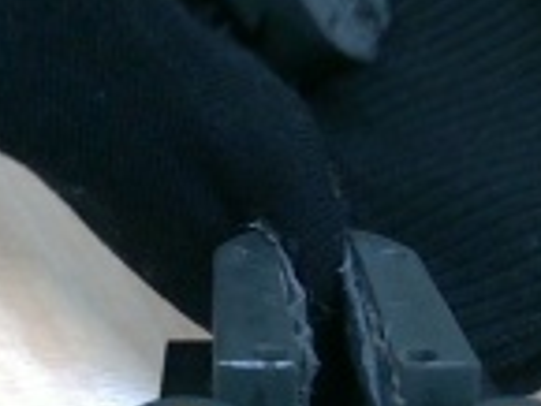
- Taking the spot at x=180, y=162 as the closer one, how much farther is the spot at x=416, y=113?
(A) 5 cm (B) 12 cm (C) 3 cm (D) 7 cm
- (A)
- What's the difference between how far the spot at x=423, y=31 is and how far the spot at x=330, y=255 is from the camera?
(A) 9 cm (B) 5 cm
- (B)
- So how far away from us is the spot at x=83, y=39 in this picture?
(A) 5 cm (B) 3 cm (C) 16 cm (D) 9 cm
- (D)
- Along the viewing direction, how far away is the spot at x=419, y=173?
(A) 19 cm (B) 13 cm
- (B)
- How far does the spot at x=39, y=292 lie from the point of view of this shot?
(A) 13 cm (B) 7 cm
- (A)
